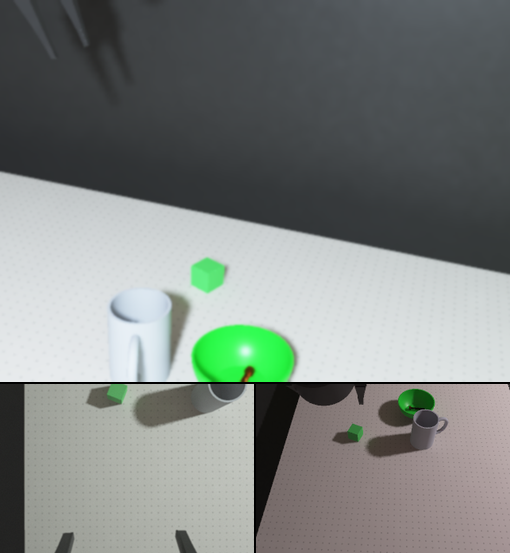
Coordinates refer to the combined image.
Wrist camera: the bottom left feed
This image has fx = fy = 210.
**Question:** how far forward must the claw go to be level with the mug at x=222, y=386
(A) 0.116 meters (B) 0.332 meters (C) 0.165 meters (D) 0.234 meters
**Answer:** B

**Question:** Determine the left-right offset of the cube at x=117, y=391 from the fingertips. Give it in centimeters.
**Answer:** left 1.0 centimeters

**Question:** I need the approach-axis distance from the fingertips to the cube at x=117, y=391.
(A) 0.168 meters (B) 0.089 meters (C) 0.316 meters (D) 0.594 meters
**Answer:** C

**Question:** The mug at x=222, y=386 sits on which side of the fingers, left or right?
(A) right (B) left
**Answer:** A

